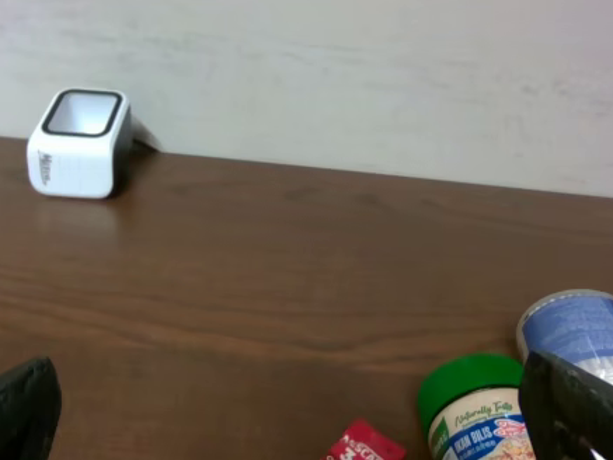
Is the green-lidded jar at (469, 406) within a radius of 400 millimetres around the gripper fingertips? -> Yes.
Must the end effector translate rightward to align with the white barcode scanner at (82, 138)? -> No.
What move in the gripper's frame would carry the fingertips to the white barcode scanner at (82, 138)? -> Left: 208 millimetres, down: 38 millimetres, forward: 388 millimetres.
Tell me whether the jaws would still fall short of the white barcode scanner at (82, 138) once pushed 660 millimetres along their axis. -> No.
